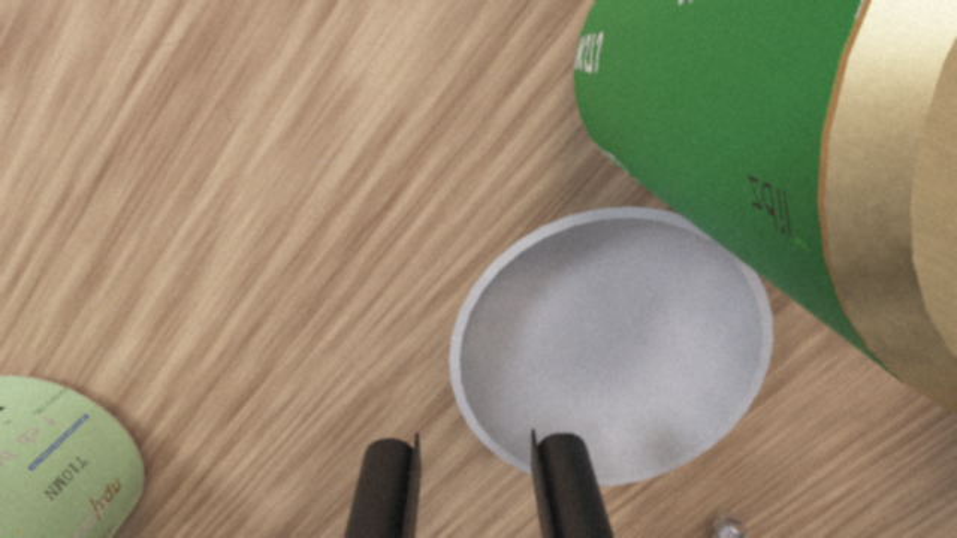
How much more must the gripper move forward for its fingers to be level with pixel (78,286)?
A) 0.046 metres
B) 0.065 metres
Answer: B
What is the projected distance from the fingertips to the bowl at (612,342) along the approach direction?
A) 0.438 metres
B) 0.114 metres
C) 0.224 metres
D) 0.058 metres
Answer: D
Does the end effector have to travel left to line up with the can at (800,151)?
A) No
B) Yes
Answer: A
up or down, tool frame, gripper line to the can at (800,151), how far
A) up: 0.078 metres
B) down: 0.078 metres
Answer: A
Compute the distance along the gripper's forward axis from the finger tips to pixel (65,408).
A) 0.105 metres
B) 0.073 metres
C) 0.051 metres
D) 0.149 metres
Answer: C
